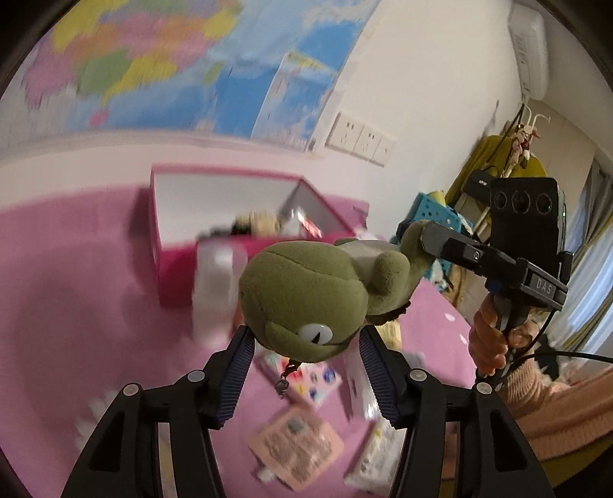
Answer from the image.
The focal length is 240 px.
Query: How far is the surface at x=261, y=292 from me, looking through this camera in cm? Just the number.
Result: 10.3
Query: What distance is there between the surface at x=196, y=363 and the surface at x=199, y=375 in cm? Just the number.
Result: 16.3
Query: Which one is less deep in the scene, the surface at x=199, y=375 or the surface at x=196, y=363?
Result: surface at x=199, y=375
Query: Guess how far the surface at x=289, y=312 is from the lens. [cm] Just the number.
Result: 10.0
Query: From where the camera stands, is the surface at x=404, y=204 or the surface at x=248, y=152 closer?
Result: surface at x=248, y=152
Query: Find the depth of the surface at x=329, y=448. [cm] Just the number.
Result: 17.4
